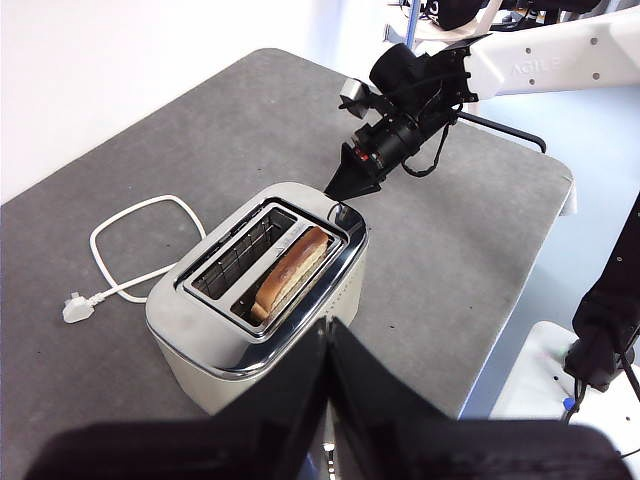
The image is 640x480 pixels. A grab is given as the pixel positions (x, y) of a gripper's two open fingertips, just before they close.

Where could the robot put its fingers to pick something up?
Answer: [[275, 259], [317, 283]]

